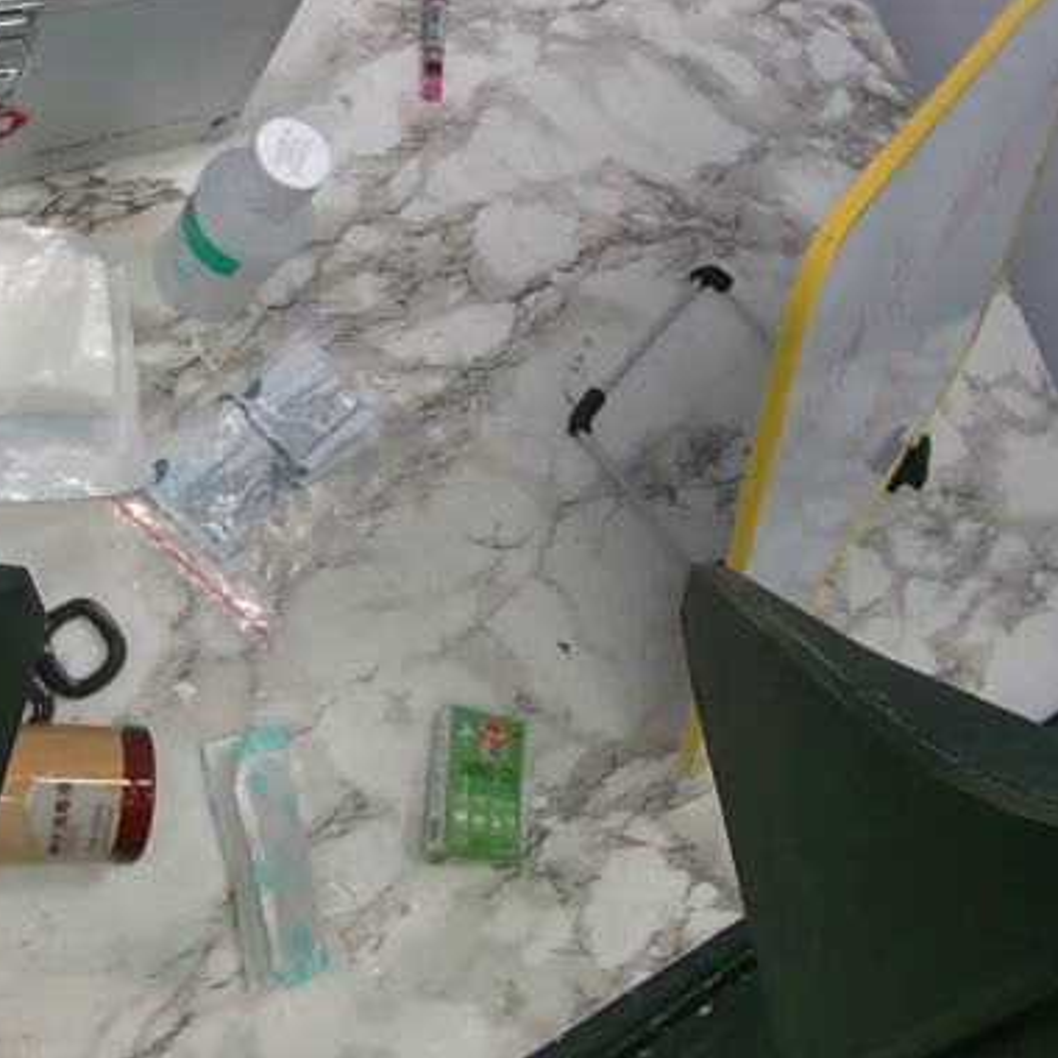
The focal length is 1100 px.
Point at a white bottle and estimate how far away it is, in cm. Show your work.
Location: (240, 215)
Edges: (194, 189), (295, 247)
Size in the image = sqrt((295 - 194)^2 + (247 - 189)^2) = 116 px
Actual size: about 4.3 cm
Distance = focal length * actual size / size in the image = 1100 * 4.3 / 116 = 40.8 cm
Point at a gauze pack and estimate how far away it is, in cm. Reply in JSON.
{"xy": [12, 343], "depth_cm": 40.1}
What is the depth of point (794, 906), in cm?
10.9
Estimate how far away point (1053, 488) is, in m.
0.69
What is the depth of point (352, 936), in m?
0.41
